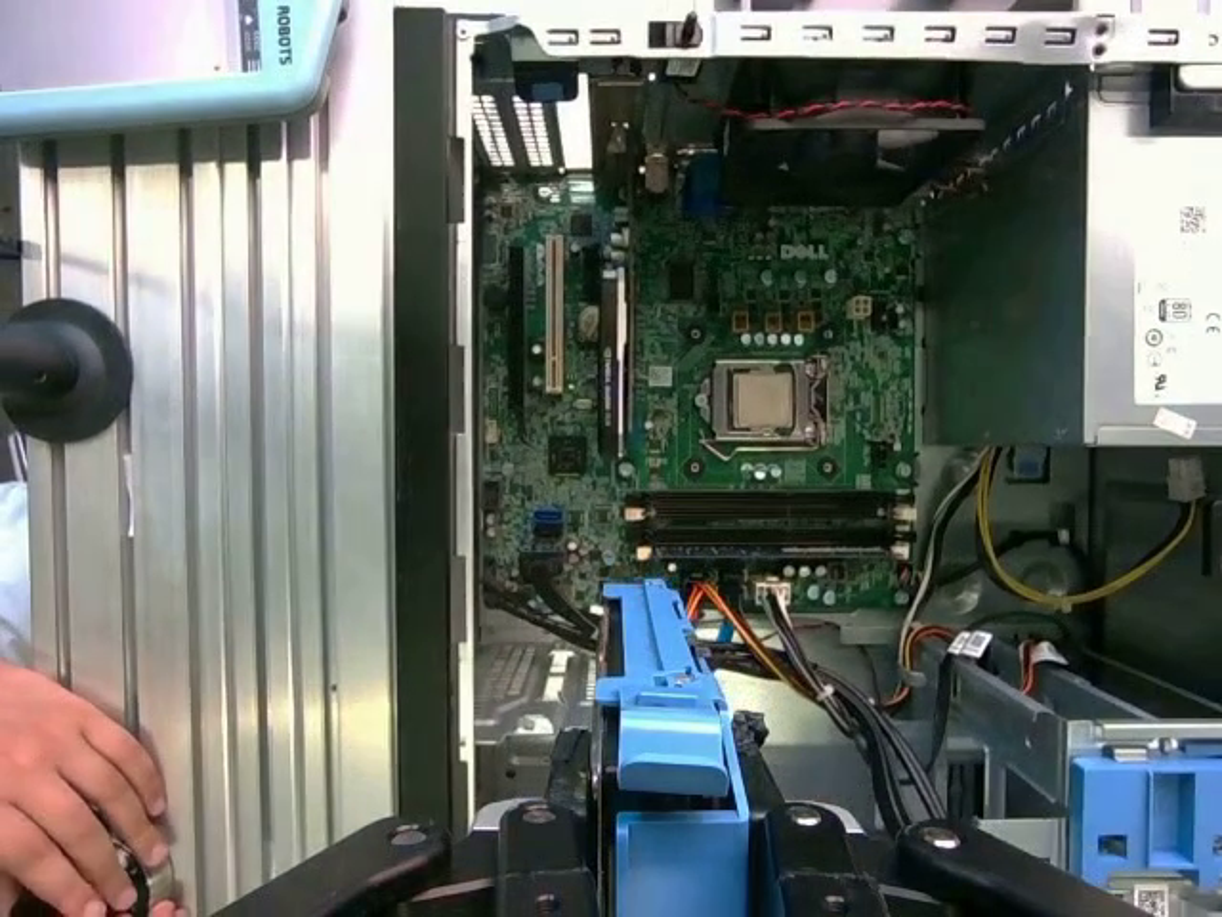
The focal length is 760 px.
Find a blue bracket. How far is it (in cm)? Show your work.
Location: (1142, 816)
Edge pixels: (1144, 872), (1147, 761)
Apparent size = √((1147 − 1144)² + (872 − 761)²) = 111 px
Actual size ≈ 4.2 cm
Depth = focal length × actual size ÷ apparent size = 760 × 4.2 ÷ 111 = 28.8 cm
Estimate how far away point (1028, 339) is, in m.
0.324
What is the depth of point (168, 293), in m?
0.437
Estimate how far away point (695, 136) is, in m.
0.368
